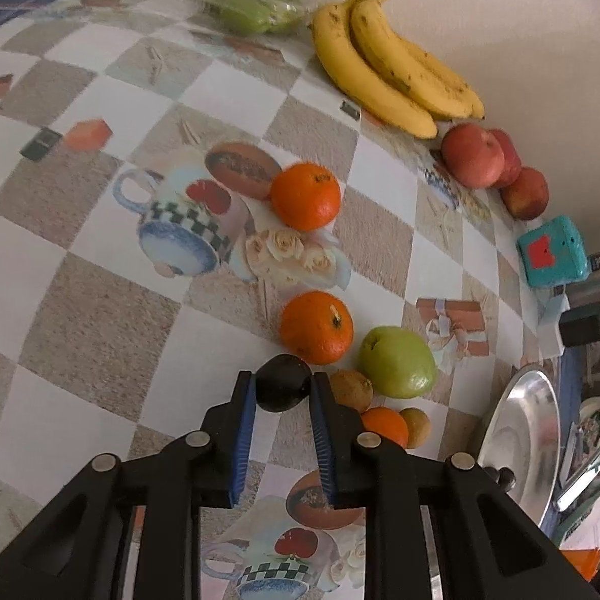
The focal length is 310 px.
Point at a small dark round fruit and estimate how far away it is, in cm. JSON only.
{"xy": [283, 379], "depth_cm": 12.2}
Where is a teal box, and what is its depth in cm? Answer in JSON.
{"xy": [542, 246], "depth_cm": 28.7}
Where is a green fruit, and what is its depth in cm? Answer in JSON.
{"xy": [395, 358], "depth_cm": 15.0}
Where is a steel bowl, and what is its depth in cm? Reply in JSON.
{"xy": [519, 436], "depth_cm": 24.0}
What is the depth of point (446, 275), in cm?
23.2
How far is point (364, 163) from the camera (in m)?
0.22
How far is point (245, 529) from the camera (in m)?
0.13
